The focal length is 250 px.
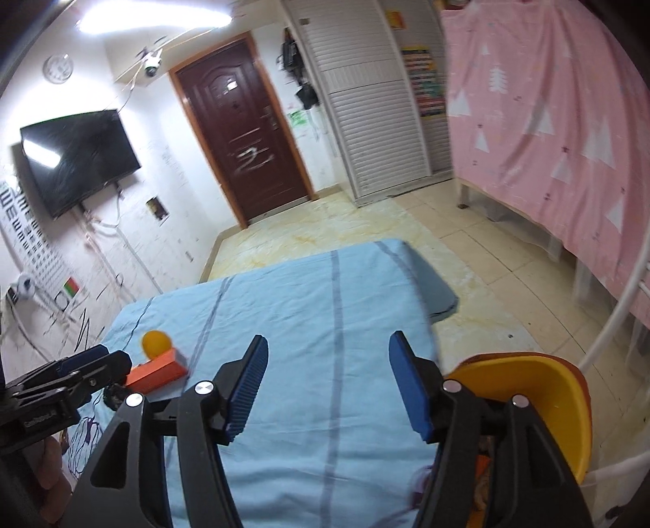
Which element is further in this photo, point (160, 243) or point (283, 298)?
point (160, 243)

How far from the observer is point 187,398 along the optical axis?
0.067 meters

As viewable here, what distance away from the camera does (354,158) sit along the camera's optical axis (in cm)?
188.8

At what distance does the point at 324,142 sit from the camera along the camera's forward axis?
2.177m

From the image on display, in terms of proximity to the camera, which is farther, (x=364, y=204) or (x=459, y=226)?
(x=364, y=204)

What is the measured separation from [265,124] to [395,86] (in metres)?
1.305

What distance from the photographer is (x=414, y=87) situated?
1585 mm

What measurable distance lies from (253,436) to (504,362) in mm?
282

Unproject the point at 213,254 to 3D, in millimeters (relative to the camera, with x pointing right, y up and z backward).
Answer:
(-1142, 227, -2343)

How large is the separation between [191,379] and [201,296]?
0.484 feet

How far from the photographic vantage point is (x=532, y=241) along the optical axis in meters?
1.110

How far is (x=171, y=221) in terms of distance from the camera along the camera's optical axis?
172.6cm

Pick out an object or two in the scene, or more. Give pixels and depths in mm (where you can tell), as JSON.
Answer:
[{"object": "box", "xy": [156, 372], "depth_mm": 215}, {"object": "yellow bin", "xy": [540, 406]}]

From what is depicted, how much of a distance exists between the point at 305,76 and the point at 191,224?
166.3 cm

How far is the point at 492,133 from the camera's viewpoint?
39.56 inches

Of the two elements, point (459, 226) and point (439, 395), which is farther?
point (459, 226)

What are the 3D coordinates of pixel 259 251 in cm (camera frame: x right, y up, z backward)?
(-58.8, 22.4, -212.1)

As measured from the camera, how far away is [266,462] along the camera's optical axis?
0.454ft
